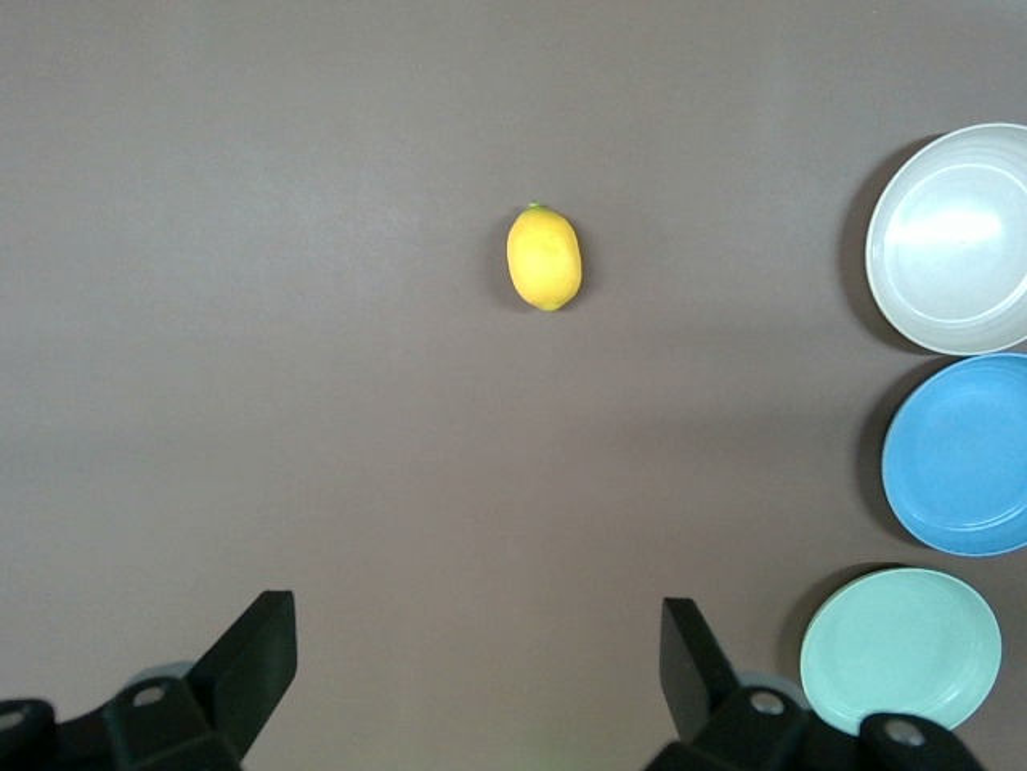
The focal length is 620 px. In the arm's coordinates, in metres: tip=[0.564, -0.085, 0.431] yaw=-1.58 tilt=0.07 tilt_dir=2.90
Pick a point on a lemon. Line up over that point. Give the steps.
Lemon: pixel (543, 256)
Where the gripper would land: (515, 386)
Gap right in the picture: about 0.028 m
Gap up in the picture: about 0.117 m
Picture right, in the arm's axes = (cos(yaw), sin(yaw)) = (cos(-1.58), sin(-1.58)) = (-0.009, -1.000)
Picture up, in the arm's axes = (-sin(yaw), cos(yaw)) = (1.000, -0.009)
Move = gap right * picture right + gap up * picture up = 0.028 * (-0.009, -1.000) + 0.117 * (1.000, -0.009) = (0.117, -0.029) m
Target = tip + move = (0.564, -0.085) + (0.117, -0.029) = (0.681, -0.114) m
Length of the move = sqrt(0.117^2 + (-0.029)^2) = 0.121 m
Lined up to begin with (within 0.02 m)? 0.121 >= 0.02, so no
